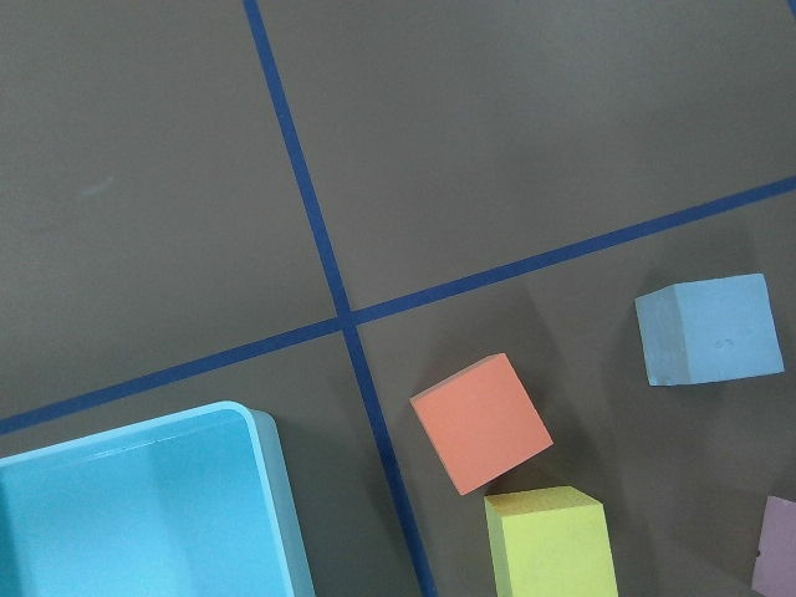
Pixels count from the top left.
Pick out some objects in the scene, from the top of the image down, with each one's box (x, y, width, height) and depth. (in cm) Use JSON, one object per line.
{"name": "light blue block", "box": [636, 274, 148, 112], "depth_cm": 34.9}
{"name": "orange block", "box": [412, 353, 140, 142], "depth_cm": 33.7}
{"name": "blue plastic bin", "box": [0, 402, 315, 195], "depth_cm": 38.0}
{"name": "yellow block", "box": [485, 486, 133, 111], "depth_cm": 32.6}
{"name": "purple block", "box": [752, 496, 44, 101], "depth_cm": 37.6}

